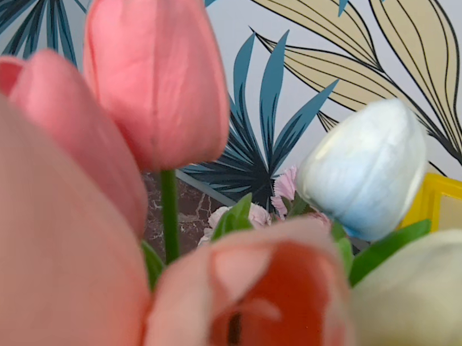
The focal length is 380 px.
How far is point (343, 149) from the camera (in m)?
0.11
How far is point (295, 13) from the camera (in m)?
0.45
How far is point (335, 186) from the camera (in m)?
0.11
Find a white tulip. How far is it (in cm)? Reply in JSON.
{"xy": [361, 175], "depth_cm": 11.0}
